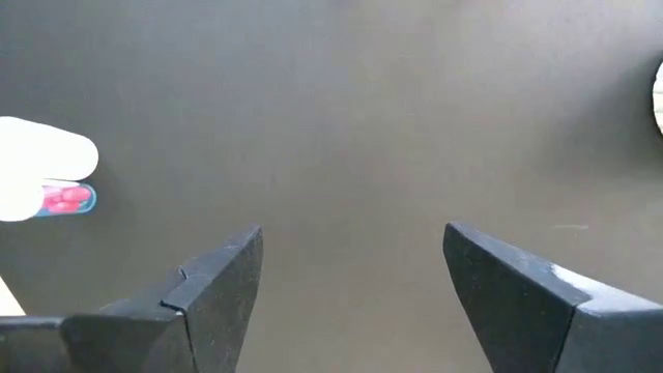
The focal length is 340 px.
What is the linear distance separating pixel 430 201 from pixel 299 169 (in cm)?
10.5

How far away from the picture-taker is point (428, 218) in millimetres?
264

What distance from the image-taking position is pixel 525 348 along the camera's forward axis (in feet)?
0.240

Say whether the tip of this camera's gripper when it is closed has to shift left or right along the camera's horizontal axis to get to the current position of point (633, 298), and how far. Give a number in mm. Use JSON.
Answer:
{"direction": "right", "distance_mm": 47}

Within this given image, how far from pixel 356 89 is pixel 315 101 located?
3.4 cm

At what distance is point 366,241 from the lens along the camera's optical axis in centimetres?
26.0

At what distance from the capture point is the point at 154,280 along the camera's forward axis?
0.811 feet

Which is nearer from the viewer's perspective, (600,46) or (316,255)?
(316,255)

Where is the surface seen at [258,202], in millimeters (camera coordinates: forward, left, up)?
(256, 55, -12)

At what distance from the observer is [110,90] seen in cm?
25.2

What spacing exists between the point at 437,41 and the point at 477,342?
9.49 inches

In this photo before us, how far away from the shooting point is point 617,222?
27.5 cm

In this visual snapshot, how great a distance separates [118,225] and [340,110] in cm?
18.7

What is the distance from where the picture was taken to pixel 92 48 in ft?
0.830

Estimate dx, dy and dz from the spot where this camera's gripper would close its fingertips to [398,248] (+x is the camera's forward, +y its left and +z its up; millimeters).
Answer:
(152, -41, -29)

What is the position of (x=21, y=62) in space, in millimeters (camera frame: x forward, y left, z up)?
(249, 230, 92)

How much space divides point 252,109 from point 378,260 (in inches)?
5.96

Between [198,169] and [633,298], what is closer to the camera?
[633,298]

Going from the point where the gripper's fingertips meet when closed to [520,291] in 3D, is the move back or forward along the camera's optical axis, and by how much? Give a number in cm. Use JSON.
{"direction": "back", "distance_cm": 3.5}

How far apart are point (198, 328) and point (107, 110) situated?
252mm

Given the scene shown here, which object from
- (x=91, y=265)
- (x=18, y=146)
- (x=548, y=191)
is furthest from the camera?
(x=548, y=191)

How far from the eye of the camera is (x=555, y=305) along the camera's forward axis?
0.064 meters

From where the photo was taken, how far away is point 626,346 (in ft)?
0.170

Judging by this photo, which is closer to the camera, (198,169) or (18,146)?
(18,146)

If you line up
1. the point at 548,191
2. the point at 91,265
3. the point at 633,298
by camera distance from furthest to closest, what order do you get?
the point at 548,191 > the point at 91,265 > the point at 633,298

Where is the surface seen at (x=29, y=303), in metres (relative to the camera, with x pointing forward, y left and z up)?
(0.240, 0.217, -0.084)

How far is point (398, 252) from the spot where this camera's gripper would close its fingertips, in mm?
161
